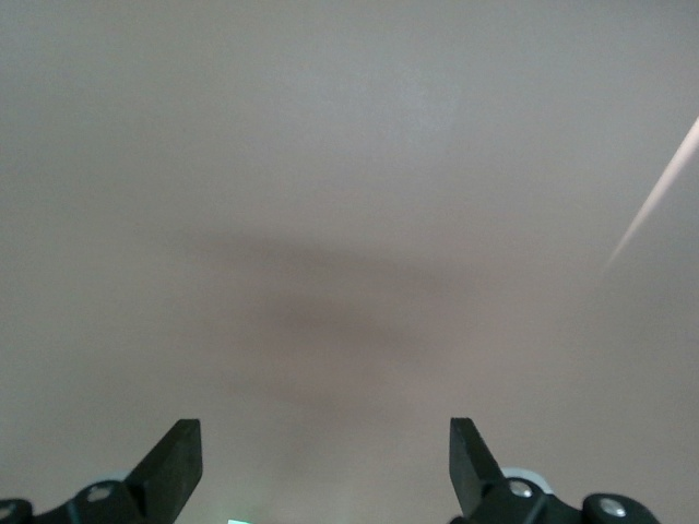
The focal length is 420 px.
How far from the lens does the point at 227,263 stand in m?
0.555

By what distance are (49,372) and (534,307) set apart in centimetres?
68.1

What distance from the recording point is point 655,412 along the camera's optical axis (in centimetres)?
58.5

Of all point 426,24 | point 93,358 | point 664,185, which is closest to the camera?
point 426,24

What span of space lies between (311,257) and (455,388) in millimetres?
269

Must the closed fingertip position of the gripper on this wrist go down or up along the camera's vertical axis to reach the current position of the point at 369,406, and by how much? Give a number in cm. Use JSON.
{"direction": "down", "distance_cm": 13.5}

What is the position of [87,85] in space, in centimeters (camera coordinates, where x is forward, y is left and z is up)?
(50.7, 32.0, 21.9)

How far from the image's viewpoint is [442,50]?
486mm

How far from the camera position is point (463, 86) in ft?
1.623

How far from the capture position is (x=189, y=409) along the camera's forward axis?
605 millimetres

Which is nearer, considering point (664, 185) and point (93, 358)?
point (664, 185)

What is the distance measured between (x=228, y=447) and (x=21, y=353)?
32.1 cm

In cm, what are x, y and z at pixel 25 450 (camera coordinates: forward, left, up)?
(63.1, 49.1, -27.6)

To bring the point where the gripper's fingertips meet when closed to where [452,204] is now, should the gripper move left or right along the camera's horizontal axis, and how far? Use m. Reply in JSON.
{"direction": "right", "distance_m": 0.135}

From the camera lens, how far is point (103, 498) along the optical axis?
102 millimetres

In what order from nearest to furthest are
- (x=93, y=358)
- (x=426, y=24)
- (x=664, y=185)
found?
(x=426, y=24), (x=664, y=185), (x=93, y=358)

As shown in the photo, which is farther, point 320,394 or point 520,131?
point 320,394

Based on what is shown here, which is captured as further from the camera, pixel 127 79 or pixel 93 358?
pixel 93 358

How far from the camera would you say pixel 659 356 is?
1.857 feet

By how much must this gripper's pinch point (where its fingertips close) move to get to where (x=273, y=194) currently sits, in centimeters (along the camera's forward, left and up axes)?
(36.9, 8.9, 15.3)

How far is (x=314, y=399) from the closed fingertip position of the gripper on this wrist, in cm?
45.1

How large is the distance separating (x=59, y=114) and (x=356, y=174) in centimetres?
37.2

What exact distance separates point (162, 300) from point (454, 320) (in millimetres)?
394

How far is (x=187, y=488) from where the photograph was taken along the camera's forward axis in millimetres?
138

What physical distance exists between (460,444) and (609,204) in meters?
0.501

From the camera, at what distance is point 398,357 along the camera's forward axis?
577mm

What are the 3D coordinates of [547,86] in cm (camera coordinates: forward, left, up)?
(49.2, -22.8, 21.1)
